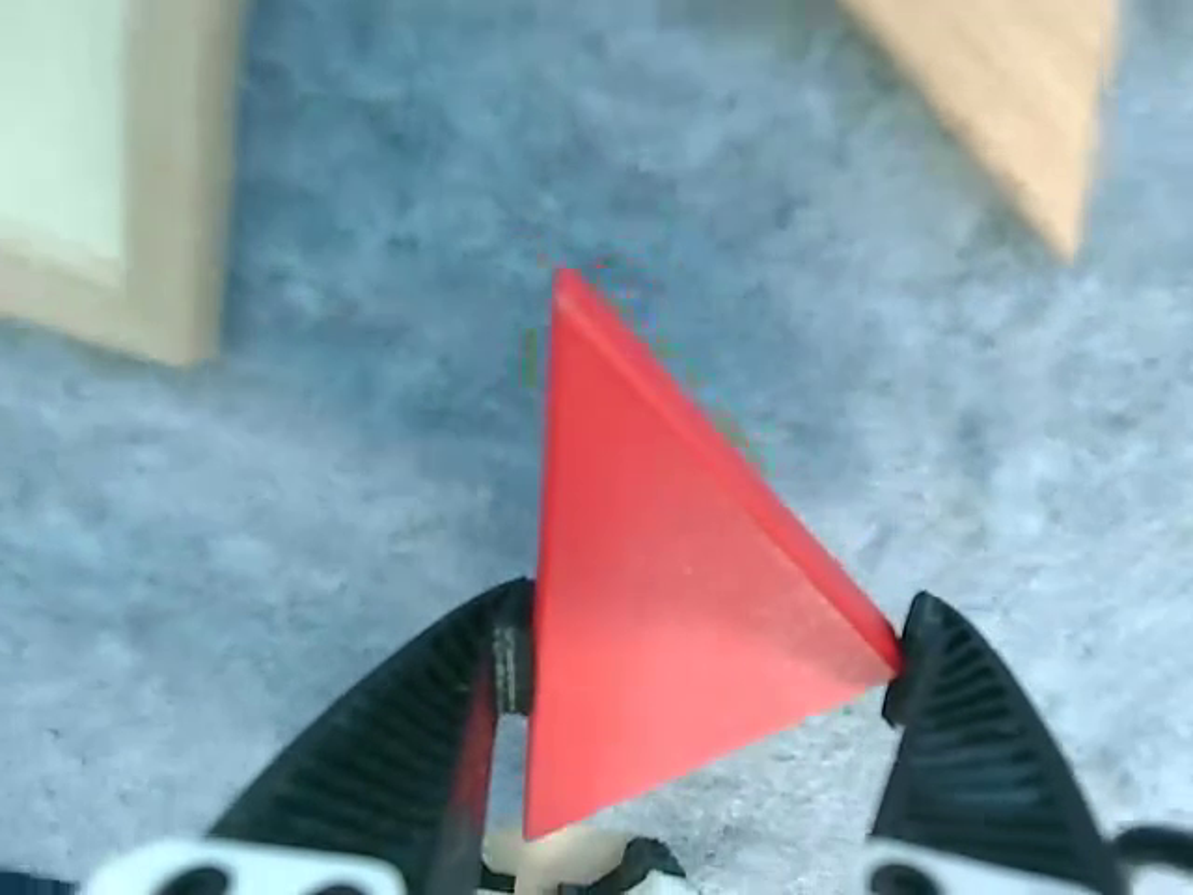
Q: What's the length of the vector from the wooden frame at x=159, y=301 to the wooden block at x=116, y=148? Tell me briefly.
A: ~20 mm
